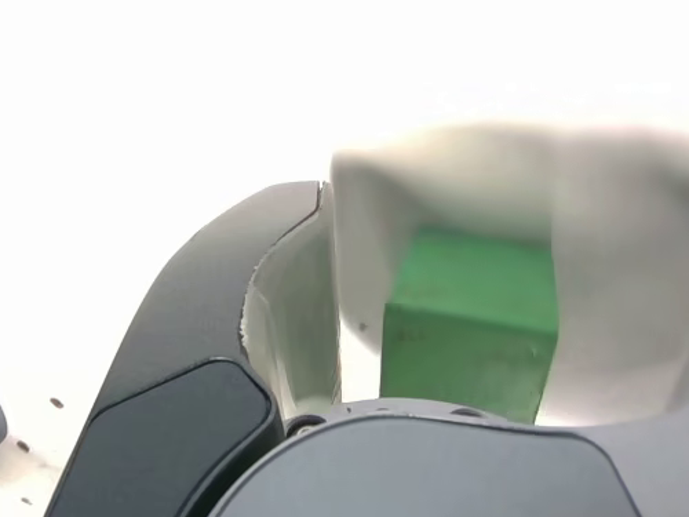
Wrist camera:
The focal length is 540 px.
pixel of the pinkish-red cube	No pinkish-red cube in this image.
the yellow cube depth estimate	Not in the image.
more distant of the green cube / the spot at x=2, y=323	The spot at x=2, y=323.
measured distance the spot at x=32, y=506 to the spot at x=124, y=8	35.5 centimetres.
